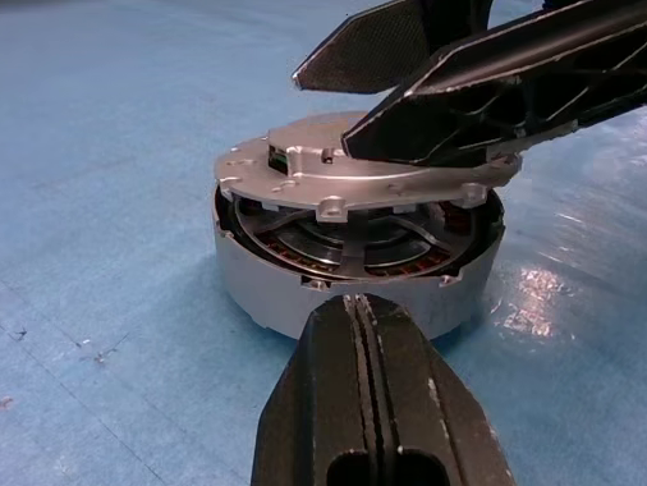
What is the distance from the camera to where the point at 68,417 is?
126 millimetres

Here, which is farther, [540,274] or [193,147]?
[193,147]

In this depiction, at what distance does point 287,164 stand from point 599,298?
0.120 meters

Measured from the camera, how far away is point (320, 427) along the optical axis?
0.205 feet

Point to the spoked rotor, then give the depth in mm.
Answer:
(345, 234), 149 mm

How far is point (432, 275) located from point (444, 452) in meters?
0.078

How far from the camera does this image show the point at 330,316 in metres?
0.085

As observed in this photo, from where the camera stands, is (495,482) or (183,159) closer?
(495,482)

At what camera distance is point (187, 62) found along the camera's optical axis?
36.7 centimetres

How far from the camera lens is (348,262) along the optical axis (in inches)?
5.53

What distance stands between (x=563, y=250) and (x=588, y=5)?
0.116 meters

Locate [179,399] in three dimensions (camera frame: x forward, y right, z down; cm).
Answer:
(13.3, -3.8, 4.2)

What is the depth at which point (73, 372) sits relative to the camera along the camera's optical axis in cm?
13.8

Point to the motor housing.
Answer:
[345,285]

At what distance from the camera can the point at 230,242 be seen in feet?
0.467

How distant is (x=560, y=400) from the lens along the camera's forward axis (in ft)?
0.467

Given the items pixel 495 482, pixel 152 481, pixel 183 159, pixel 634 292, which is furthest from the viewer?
pixel 183 159

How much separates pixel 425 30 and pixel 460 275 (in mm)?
85

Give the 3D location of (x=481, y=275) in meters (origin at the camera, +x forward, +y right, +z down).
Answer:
(0.149, 0.046, 0.010)
